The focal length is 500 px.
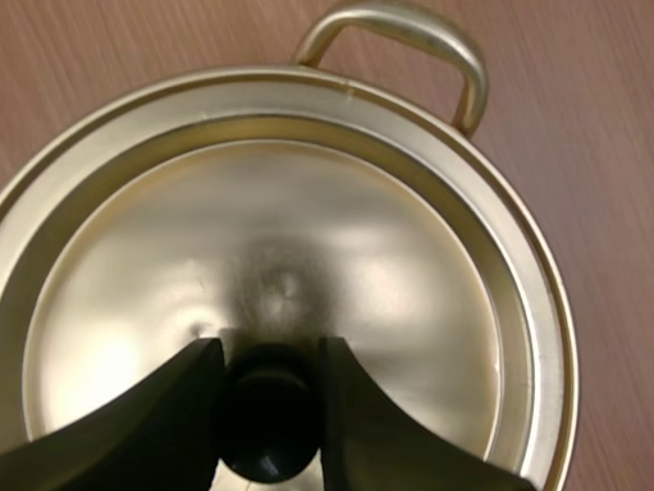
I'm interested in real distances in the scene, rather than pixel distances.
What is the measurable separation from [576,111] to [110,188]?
0.645ft

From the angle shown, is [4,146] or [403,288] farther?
[4,146]

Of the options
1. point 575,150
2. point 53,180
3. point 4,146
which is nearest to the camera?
point 53,180

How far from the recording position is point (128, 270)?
140mm

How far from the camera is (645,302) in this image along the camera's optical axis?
0.22 metres

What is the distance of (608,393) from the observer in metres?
0.22

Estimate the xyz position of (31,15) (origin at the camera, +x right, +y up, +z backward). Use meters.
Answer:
(-0.122, 0.095, -0.199)

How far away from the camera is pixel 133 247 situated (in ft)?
0.46

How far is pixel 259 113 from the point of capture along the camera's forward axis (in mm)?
137

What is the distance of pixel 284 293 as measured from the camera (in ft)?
0.47

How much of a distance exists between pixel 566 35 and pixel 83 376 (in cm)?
23.5

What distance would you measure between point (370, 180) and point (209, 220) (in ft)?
0.15

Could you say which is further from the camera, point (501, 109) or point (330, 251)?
point (501, 109)

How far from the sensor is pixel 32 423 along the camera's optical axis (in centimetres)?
14.0

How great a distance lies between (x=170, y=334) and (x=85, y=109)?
4.55 inches

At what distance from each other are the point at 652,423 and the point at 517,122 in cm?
14.9

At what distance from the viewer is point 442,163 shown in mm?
139

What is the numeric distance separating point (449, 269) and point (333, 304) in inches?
1.39

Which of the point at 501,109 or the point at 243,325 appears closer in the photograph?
the point at 243,325

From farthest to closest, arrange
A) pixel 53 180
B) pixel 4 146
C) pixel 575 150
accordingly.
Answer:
pixel 575 150 > pixel 4 146 > pixel 53 180

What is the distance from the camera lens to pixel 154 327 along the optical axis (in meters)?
0.14

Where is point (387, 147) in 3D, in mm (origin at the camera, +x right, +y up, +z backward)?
(17, 28, -140)

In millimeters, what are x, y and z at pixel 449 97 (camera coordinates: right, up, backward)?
(54, 65, -216)
